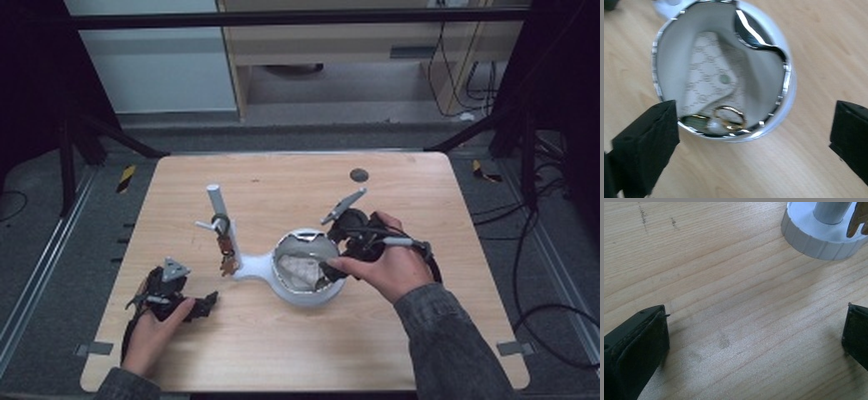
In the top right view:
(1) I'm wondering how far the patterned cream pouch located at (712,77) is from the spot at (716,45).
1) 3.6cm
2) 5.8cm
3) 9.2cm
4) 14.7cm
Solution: 1) 3.6cm
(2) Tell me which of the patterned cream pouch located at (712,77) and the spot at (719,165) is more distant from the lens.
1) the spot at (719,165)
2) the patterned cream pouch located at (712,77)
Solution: 1) the spot at (719,165)
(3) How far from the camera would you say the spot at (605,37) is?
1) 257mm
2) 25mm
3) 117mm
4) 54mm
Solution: 1) 257mm
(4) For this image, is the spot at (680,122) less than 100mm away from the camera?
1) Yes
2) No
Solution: 2) No
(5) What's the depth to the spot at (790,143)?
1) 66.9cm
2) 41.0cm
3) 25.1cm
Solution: 3) 25.1cm
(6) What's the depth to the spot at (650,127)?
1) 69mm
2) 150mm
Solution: 1) 69mm
